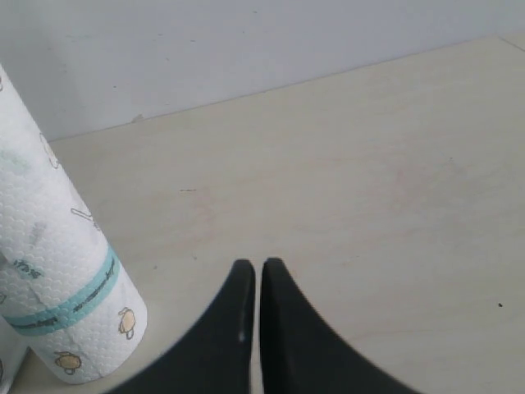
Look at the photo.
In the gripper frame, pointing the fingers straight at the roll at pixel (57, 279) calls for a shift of 5.0 inches left and 3.1 inches down.
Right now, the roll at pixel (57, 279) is 7.6 inches from the gripper tips.
